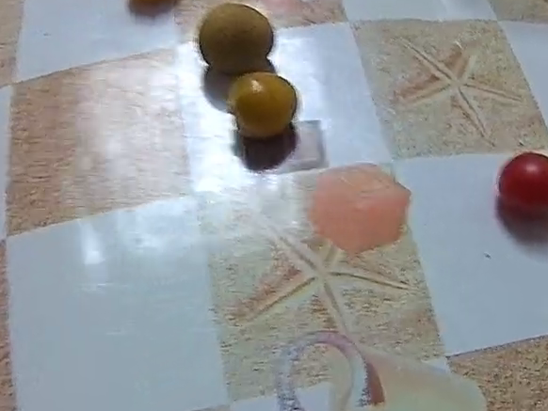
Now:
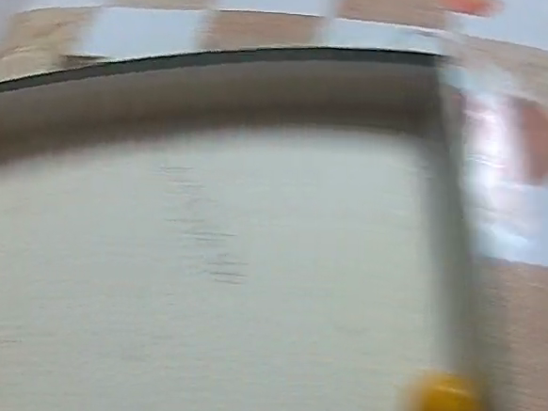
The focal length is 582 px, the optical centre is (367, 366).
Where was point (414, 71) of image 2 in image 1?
out of view
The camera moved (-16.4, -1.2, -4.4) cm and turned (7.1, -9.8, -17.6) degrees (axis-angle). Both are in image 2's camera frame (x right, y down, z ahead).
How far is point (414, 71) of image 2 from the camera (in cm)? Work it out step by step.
In image 1: out of view, so can't triangulate
Depth: about 21.3 cm
